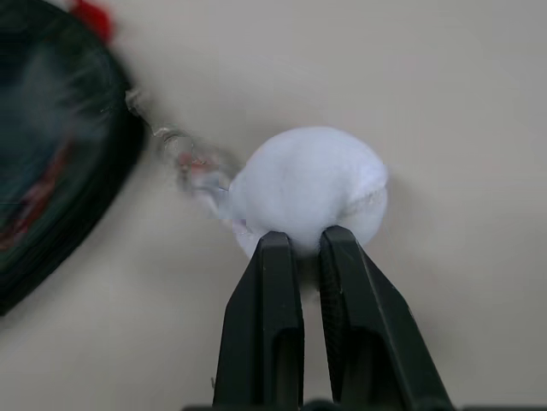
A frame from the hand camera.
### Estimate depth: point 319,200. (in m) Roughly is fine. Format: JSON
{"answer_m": 0.09}

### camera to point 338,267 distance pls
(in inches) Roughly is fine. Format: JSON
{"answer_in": 3}

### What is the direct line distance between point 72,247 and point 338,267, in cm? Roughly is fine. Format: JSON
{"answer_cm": 10}

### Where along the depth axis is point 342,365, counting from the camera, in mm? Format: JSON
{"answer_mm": 65}

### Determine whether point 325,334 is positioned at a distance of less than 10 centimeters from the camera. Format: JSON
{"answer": true}

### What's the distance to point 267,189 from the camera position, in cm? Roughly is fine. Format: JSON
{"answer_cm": 9}

